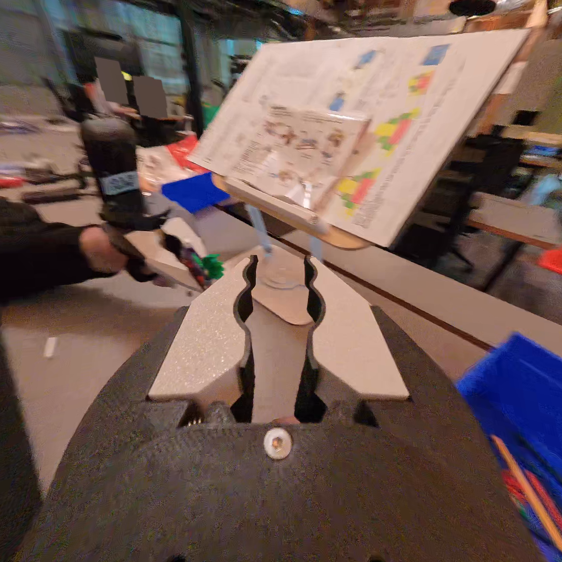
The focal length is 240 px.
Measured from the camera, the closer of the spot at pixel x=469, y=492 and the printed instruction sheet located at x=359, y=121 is the spot at pixel x=469, y=492.
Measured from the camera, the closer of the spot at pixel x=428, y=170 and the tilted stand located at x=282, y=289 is the spot at pixel x=428, y=170.
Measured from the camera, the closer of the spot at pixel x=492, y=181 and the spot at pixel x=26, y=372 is the spot at pixel x=26, y=372.
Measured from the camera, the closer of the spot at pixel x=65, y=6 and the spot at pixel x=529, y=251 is the spot at pixel x=529, y=251.
